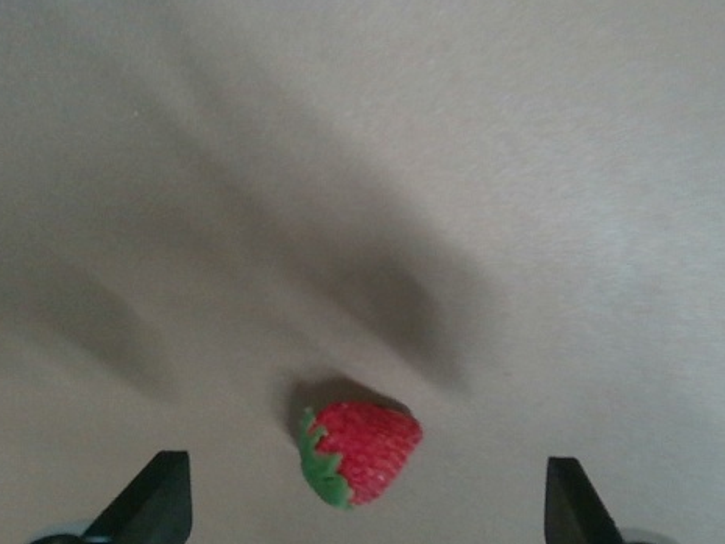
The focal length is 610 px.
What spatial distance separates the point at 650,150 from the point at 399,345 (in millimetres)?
90

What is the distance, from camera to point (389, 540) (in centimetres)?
20.1

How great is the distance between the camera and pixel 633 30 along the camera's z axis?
0.494 feet

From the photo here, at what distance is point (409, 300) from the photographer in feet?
0.57

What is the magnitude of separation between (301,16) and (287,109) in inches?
0.93

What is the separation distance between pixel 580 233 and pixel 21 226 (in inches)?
6.13

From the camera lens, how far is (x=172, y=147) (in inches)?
6.47

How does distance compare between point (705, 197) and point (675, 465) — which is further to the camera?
point (675, 465)

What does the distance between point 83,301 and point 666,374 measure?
0.574 feet

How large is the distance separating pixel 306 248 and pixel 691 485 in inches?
5.82

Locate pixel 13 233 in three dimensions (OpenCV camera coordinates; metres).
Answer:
(-0.096, -0.011, 0.173)

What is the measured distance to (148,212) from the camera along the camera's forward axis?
0.17 metres

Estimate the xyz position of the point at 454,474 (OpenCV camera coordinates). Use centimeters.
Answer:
(3.0, 6.5, 19.2)

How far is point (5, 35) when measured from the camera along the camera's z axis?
0.515 feet

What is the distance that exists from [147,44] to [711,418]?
0.650 ft

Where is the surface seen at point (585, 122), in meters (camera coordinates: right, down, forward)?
(0.060, -0.040, 0.158)

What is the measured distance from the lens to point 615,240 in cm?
16.8

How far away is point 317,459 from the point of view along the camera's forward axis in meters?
0.17

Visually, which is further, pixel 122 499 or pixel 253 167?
pixel 253 167

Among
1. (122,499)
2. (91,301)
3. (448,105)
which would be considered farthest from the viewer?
(91,301)

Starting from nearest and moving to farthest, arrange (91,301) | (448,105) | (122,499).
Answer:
(122,499) < (448,105) < (91,301)

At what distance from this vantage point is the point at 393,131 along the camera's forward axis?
0.528 ft

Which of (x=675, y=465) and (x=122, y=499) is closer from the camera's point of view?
(x=122, y=499)
